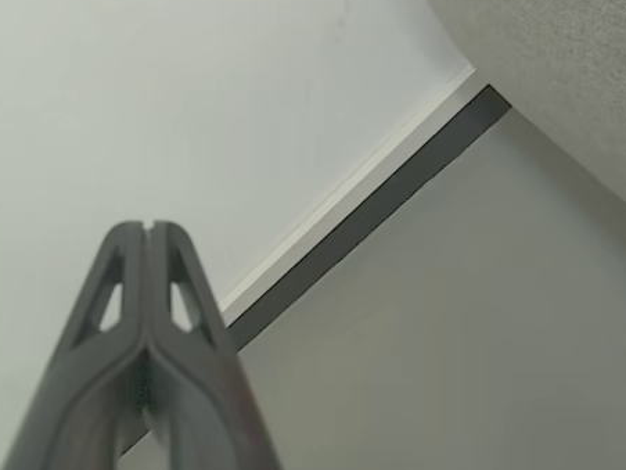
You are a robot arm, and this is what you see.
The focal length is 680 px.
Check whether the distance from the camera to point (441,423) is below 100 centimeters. Yes.
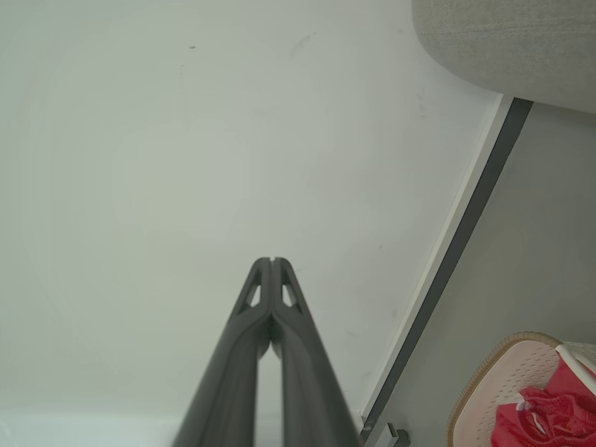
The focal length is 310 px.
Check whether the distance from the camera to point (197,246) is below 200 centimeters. Yes.
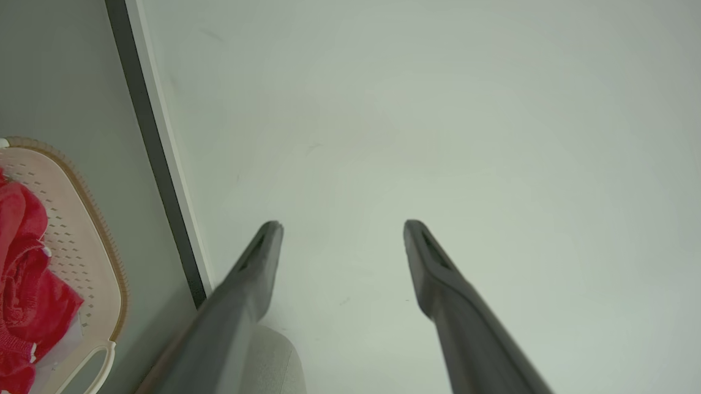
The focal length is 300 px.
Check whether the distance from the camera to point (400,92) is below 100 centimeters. Yes.
